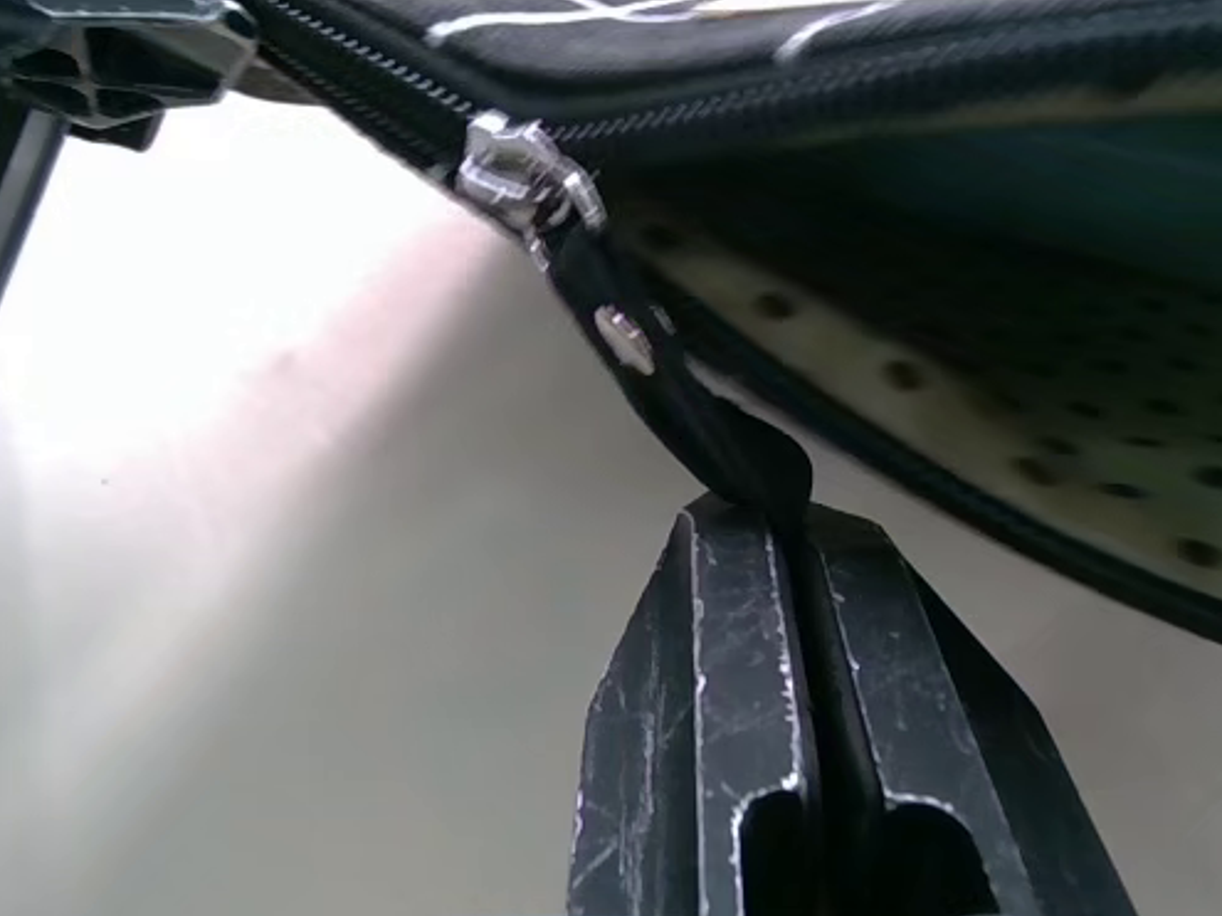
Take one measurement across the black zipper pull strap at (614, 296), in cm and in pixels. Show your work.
Real span ~ 4.6 cm
Opposite edges: (475, 122), (798, 527)
Apparent span = sqrt((798 - 475)**2 + (527 - 122)**2) = 518 px
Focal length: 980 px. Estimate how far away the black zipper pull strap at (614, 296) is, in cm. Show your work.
Distance = focal length * real span / apparent span = 980 * 4.6 / 518 = 8.7 cm
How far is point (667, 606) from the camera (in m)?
0.071
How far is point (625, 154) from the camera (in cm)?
8.2
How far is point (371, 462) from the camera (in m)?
0.177
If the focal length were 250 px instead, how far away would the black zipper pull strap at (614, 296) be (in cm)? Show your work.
Distance = focal length * real span / apparent span = 250 * 4.6 / 518 = 2.2 cm
